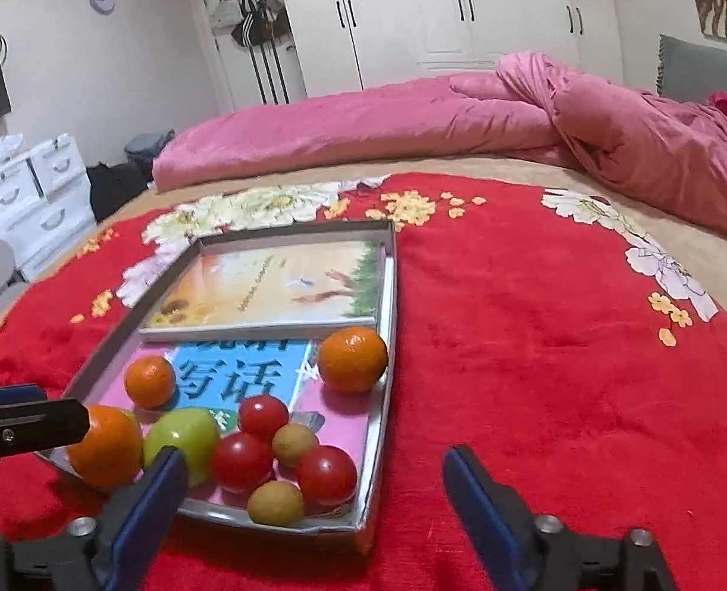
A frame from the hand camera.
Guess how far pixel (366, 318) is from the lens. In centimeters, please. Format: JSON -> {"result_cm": 26}
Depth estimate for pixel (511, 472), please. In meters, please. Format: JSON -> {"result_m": 0.16}
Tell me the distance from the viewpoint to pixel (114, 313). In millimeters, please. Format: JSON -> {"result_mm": 320}
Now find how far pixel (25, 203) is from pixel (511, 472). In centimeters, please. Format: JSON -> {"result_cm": 165}
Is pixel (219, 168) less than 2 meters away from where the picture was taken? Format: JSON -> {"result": true}
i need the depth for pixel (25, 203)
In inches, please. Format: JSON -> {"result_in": 37}
